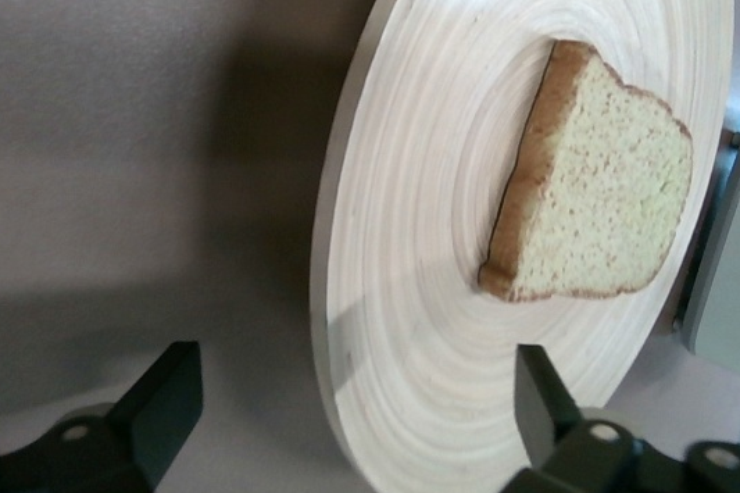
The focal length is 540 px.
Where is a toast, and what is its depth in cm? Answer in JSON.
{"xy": [596, 182], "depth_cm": 26.2}
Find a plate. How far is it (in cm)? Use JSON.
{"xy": [471, 84], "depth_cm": 20.2}
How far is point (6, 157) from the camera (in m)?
0.121
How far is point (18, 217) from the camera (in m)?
0.126
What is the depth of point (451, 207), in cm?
21.3
